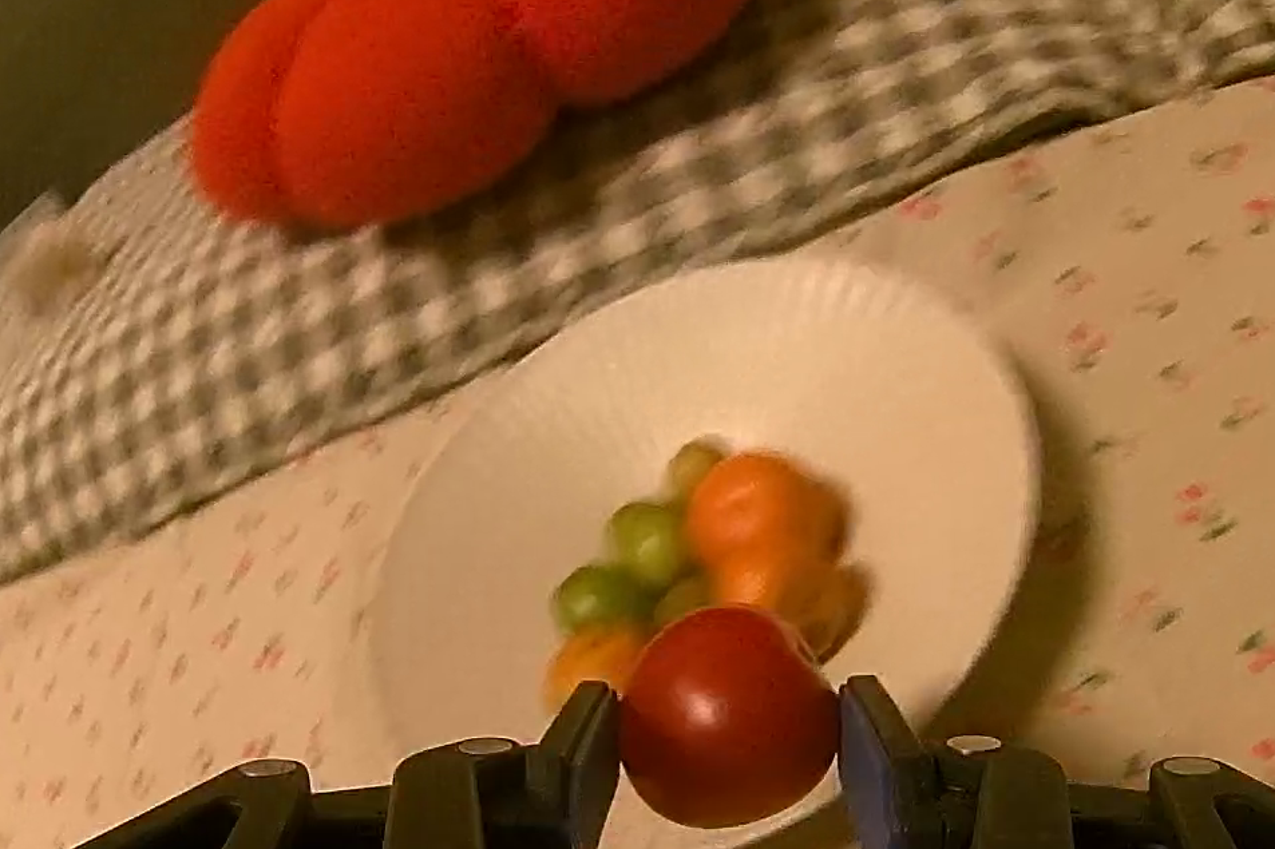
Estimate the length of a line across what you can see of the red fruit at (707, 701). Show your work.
Physical size ≈ 3.1 cm
Endpoints: (661, 631), (781, 811)
Size in the image = √((781 − 661)² + (811 − 631)²) = 216 px
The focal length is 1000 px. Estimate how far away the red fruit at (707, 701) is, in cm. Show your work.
Depth = focal length × physical size / size in the image = 1000 × 3.1 / 216 = 14.4 cm
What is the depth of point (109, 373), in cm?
48.0
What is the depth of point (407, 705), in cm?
28.3
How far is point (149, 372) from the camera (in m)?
0.468
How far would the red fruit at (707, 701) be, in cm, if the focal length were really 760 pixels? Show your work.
Depth = focal length × physical size / size in the image = 760 × 3.1 / 216 = 10.9 cm
